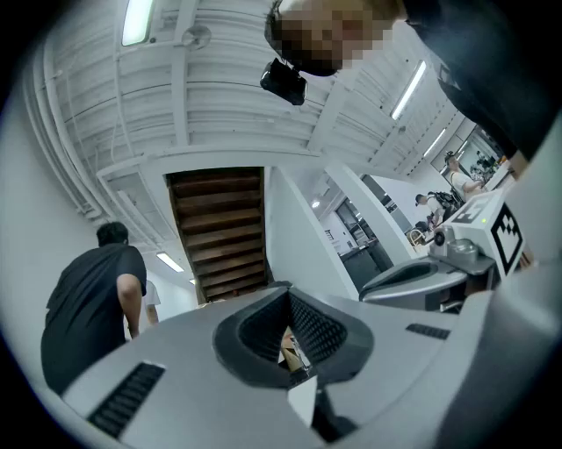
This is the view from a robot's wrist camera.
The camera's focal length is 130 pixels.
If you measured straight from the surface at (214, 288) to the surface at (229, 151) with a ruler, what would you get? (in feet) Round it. 7 ft
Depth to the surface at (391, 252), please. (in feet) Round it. 4 ft
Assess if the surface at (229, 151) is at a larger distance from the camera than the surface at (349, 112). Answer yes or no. no
